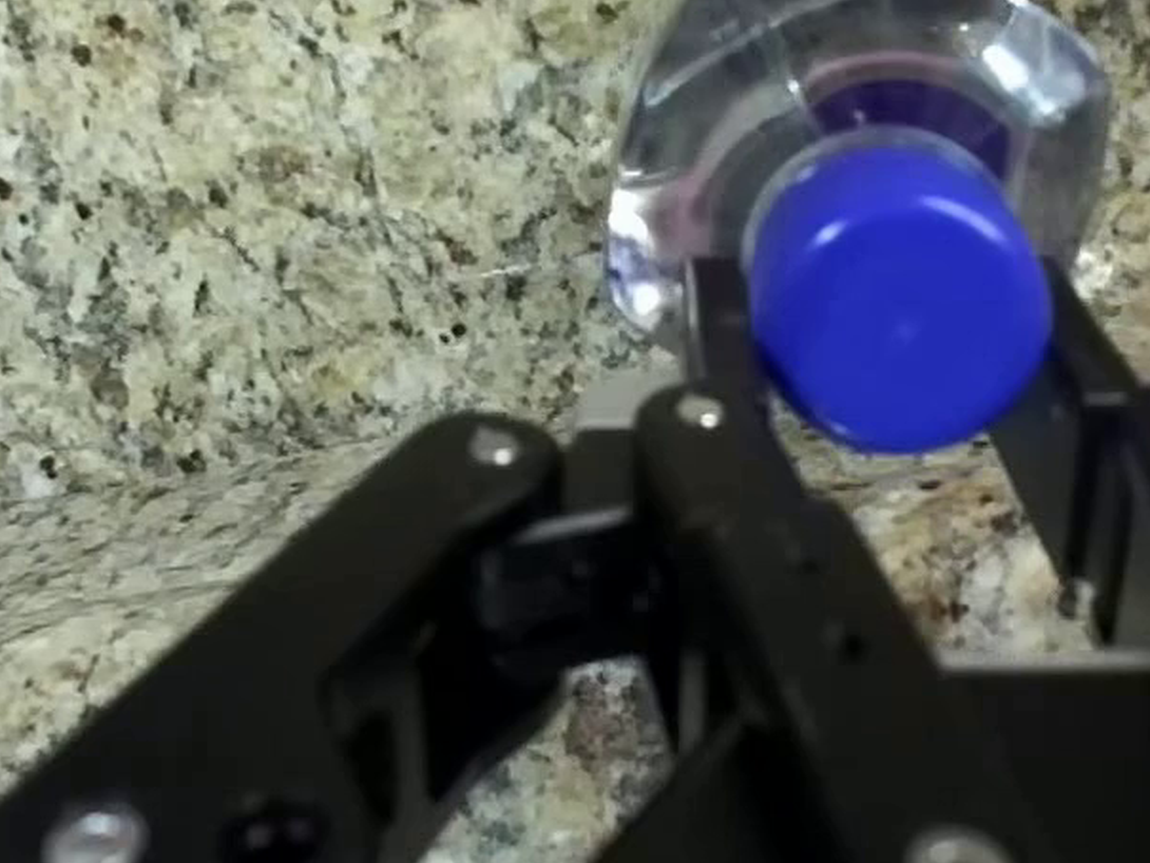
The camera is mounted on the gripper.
Prompt: In terms of depth, which comes first from the camera: the blue cap at pixel column 900, row 287 or the bottle at pixel column 867, row 113?
[1] the blue cap
[2] the bottle
Response: 1

Prompt: Planning a pinch grasp: is the blue cap at pixel column 900, row 287 narrower than the 4 cm finger gap?
[1] No
[2] Yes
Response: 2

